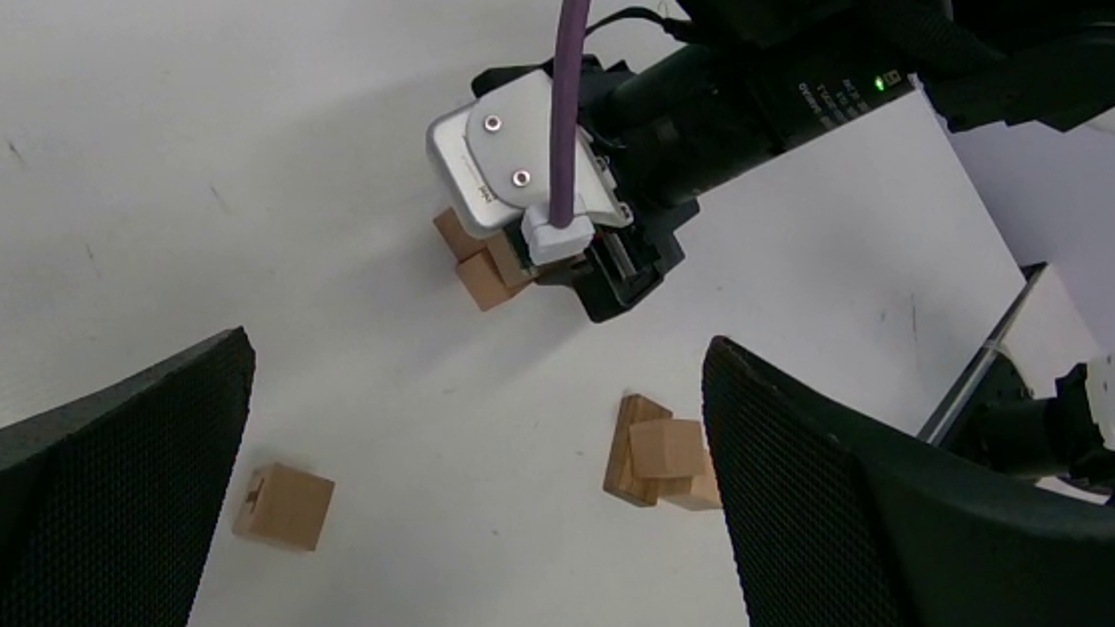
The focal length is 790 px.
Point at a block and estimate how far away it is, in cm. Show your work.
Pixel: (286, 504)
Edges: (247, 496), (323, 518)
Size in pixels = √((323 − 247)² + (518 − 496)²) = 79 px
True size ≈ 3.4 cm
Depth = focal length × true size ÷ size in pixels = 790 × 3.4 ÷ 79 = 34.0 cm
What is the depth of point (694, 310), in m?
0.535
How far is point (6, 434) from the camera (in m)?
0.095
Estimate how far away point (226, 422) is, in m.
0.137
